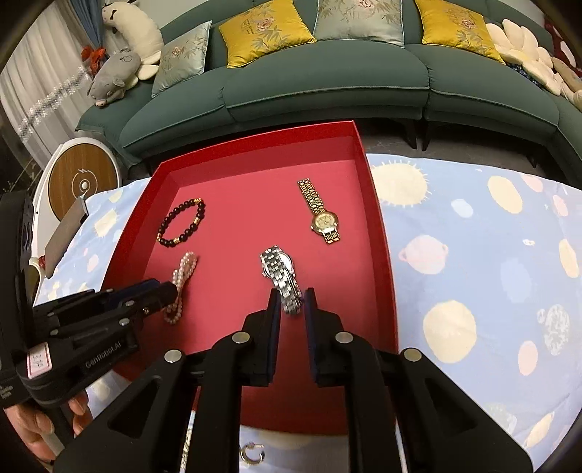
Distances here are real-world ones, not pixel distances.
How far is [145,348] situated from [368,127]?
1073mm

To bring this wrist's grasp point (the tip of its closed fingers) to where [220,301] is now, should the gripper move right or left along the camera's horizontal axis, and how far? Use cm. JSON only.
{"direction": "left", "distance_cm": 6.0}

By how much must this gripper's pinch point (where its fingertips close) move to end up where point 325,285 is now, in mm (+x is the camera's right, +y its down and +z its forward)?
(25, 0, 35)

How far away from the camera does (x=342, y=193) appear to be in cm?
20.9

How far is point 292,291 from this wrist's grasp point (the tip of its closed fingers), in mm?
26

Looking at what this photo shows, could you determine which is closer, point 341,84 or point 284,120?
point 341,84

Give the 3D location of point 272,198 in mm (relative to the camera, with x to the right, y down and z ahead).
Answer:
(-19, -38, 226)

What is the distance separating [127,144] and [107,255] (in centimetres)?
98.4

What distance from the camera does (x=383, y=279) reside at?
0.405 feet

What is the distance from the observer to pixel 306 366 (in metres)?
0.133

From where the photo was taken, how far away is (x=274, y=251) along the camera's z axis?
17.8cm

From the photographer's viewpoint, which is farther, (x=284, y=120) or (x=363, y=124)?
(x=363, y=124)

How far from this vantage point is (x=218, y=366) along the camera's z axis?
62mm

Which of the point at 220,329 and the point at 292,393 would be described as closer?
the point at 292,393

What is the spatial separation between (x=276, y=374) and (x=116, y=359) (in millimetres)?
104

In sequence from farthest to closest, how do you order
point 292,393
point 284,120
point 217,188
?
point 284,120, point 217,188, point 292,393

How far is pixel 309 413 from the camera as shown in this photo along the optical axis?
113 mm

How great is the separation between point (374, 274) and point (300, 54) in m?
0.860

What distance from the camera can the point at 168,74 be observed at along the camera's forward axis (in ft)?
2.836

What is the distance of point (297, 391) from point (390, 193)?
0.183m

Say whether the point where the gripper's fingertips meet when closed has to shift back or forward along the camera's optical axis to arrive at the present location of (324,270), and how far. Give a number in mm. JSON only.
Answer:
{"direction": "forward", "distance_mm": 42}

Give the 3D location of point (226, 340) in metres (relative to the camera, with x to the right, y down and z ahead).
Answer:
(-0.025, 0.040, 0.077)

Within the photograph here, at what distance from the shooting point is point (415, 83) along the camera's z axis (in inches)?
19.28

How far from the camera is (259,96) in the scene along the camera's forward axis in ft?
2.088

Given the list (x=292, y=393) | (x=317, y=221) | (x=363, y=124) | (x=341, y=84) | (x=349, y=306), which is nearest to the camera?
(x=292, y=393)

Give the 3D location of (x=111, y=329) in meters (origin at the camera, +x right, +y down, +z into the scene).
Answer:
(-0.093, 0.048, 0.080)

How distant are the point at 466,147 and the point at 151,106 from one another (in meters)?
1.501
